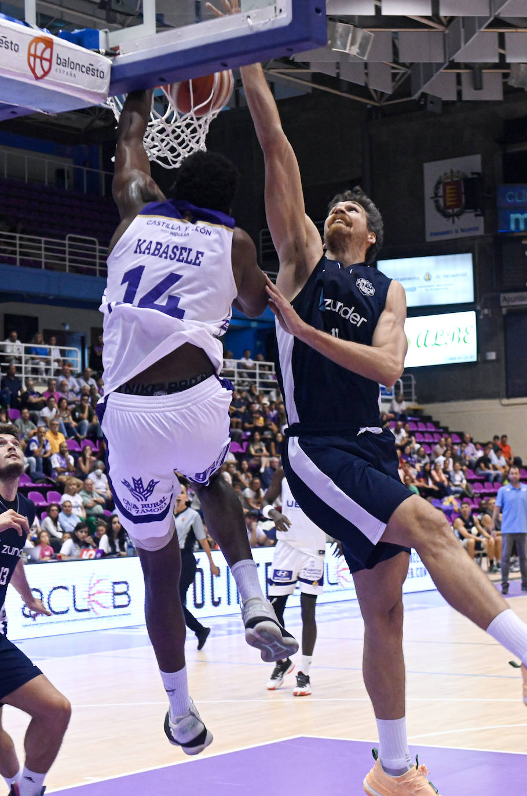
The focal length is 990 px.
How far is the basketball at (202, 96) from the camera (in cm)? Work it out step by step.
Opposite edges: (169, 99), (233, 82)
True size ≈ 28.3 cm
Size in pixels = sqrt((233 - 169)^2 + (99 - 82)^2) = 66 px
Depth = focal length * true size / size in pixels = 990 * 28.3 / 66 = 424.5 cm
